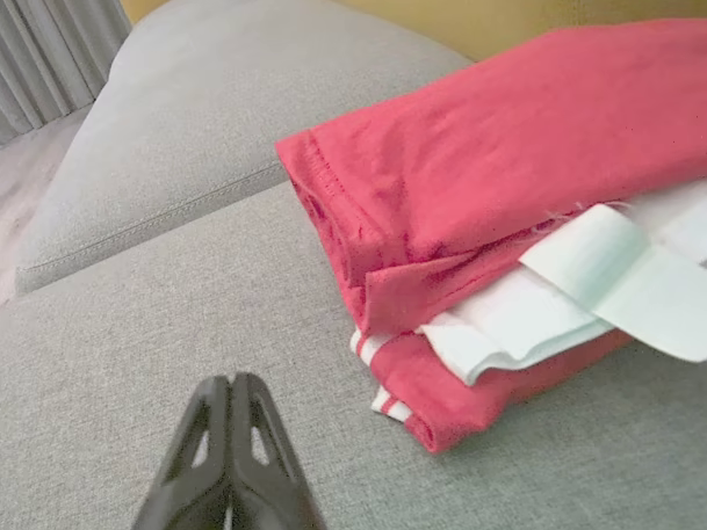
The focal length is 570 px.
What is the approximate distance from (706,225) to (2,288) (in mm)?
1606

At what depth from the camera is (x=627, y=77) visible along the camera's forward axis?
22.6 centimetres

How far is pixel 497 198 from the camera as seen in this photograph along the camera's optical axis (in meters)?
0.20

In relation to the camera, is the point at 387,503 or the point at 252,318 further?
the point at 252,318

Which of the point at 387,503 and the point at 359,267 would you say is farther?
the point at 359,267

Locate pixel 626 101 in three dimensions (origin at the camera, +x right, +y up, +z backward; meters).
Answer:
(0.086, 0.052, -0.215)

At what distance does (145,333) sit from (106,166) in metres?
0.45

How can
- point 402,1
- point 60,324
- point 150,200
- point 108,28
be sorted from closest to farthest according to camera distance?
point 60,324
point 150,200
point 402,1
point 108,28

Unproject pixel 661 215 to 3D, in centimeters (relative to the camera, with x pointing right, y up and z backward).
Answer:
(8.8, 1.3, -19.2)

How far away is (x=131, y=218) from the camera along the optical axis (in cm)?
56.0

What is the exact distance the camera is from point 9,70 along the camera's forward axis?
316.8 cm

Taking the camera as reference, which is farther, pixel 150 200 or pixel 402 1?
pixel 402 1

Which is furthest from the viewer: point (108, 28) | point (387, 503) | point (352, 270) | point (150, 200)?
point (108, 28)

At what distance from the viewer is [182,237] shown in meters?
0.39

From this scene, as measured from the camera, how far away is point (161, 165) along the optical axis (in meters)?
0.60

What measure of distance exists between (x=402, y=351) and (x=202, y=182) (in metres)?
0.43

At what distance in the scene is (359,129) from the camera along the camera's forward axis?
0.25m

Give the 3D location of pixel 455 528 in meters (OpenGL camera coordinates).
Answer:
(0.028, -0.072, -0.158)

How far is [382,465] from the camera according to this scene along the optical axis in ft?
0.58

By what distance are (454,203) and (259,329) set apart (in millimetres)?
97

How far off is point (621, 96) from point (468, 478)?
0.445 ft

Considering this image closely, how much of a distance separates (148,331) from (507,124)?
18.0 centimetres

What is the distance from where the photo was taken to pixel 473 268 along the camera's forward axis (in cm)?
20.2
